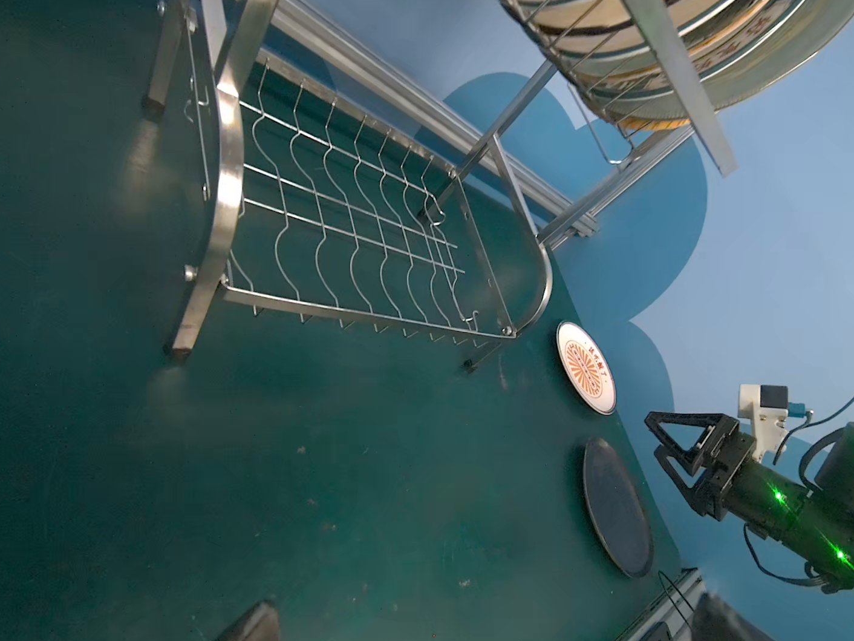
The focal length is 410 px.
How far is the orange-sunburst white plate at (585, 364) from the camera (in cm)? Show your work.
True span ≈ 17.2 cm
Edge pixels: (563, 322), (609, 413)
Span in pixels = √((609 − 563)² + (413 − 322)²) = 102 px
Depth = focal length × true span ÷ span in pixels = 410 × 17.2 ÷ 102 = 69.1 cm
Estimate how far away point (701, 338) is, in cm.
76.7
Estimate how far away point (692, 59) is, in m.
0.257
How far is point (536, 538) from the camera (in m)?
0.469
